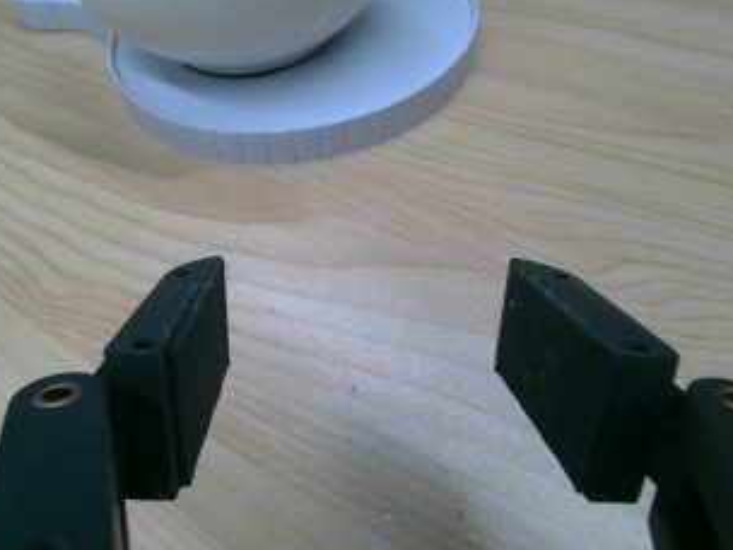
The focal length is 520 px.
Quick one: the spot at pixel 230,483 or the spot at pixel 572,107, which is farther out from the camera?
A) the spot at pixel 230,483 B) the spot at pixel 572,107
B)
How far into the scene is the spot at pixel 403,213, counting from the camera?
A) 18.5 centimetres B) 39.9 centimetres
A)
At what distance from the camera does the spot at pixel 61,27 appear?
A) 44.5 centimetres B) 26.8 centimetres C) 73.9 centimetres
B)
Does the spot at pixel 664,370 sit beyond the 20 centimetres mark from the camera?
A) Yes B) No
B)
